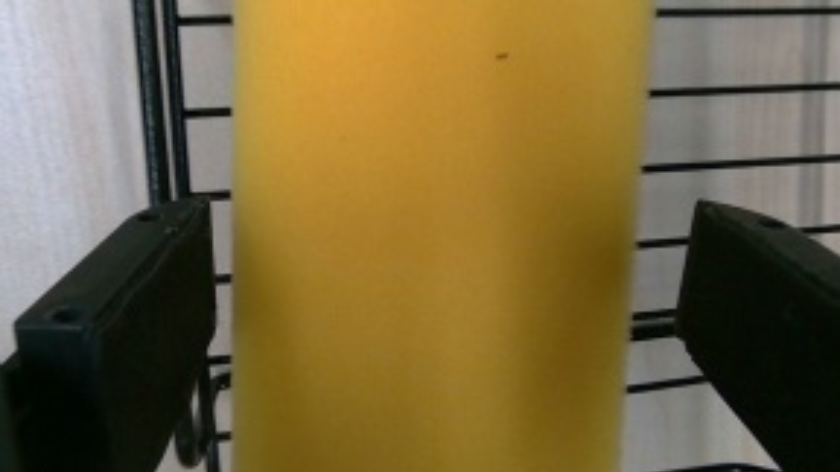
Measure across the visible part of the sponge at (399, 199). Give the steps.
Physical size ~ 6.8 cm
Edge pixels: (234, 199), (634, 199)
Size in pixels = 634 - 234 = 400 px
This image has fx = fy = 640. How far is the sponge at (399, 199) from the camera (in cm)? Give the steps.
Distance = focal length * physical size / size in pixels = 640 * 6.8 / 400 = 10.9 cm
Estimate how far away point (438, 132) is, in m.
0.103
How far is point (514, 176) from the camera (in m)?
0.106
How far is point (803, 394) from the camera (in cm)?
6.4
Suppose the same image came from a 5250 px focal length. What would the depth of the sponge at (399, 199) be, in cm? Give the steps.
Distance = focal length * physical size / size in pixels = 5250 * 6.8 / 400 = 89.2 cm
